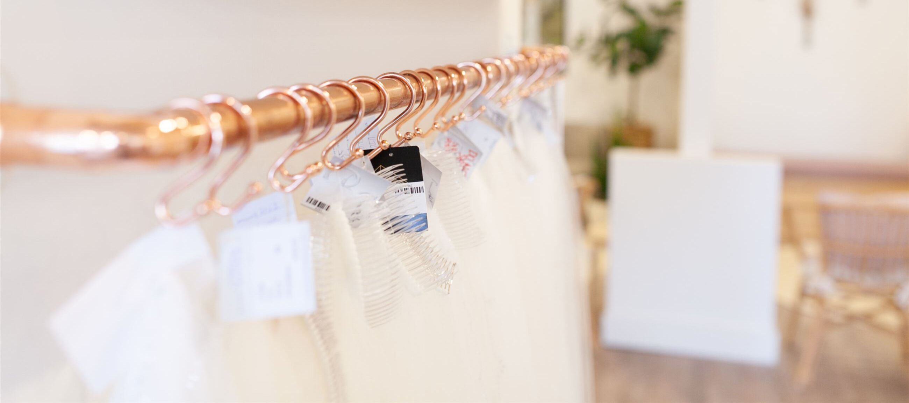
Distance from camera to the white price tag near x=136, y=308: does it exceed 800 millimeters?
no
distance camera the spot at x=385, y=155
I need it in mm. Number only.
673
Depth reading at the clear plastic hair comb near x=414, y=242? I need it in mm. Number only.
689
